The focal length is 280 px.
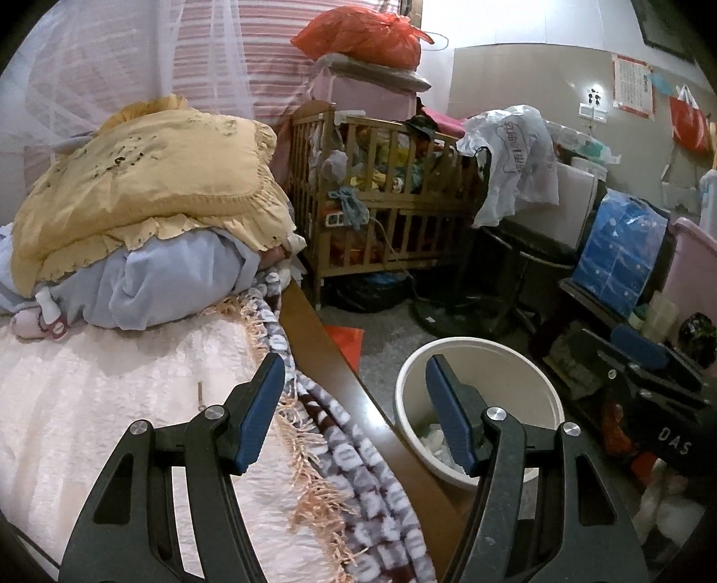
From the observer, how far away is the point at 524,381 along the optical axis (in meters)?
0.392

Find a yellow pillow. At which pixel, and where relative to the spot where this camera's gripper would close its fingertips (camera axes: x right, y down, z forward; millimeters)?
(148, 179), offset (-335, -220, 198)

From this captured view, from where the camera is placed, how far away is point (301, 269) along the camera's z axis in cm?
114.3

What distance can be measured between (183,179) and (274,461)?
41.9cm

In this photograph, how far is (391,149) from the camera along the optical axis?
93.2 centimetres

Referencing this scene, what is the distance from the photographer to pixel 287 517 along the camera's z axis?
179mm

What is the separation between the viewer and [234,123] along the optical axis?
1.524ft

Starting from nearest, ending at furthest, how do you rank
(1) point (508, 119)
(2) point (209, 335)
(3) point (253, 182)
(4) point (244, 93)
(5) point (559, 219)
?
(2) point (209, 335) < (3) point (253, 182) < (4) point (244, 93) < (1) point (508, 119) < (5) point (559, 219)

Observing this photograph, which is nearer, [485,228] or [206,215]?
[206,215]

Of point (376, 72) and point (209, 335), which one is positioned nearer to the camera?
point (209, 335)

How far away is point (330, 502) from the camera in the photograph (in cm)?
19.2

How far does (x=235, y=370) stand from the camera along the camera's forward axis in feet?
1.079

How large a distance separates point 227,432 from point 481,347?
453mm

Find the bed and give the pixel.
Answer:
(112, 395)

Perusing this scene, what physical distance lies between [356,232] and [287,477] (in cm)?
96.9

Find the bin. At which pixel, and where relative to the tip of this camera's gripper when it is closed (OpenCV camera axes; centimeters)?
(533, 372), offset (29.8, 9.8, 24.7)

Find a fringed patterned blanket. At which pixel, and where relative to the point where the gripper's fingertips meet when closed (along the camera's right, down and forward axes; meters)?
(340,453), offset (-0.014, 0.121, 0.106)

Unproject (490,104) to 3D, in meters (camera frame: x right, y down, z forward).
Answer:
(0.888, -1.230, 1.334)

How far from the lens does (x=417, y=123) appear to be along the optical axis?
90.2 centimetres

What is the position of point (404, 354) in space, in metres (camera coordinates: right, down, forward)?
(0.198, 0.245, 1.072)

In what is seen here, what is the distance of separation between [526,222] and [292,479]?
1.245m
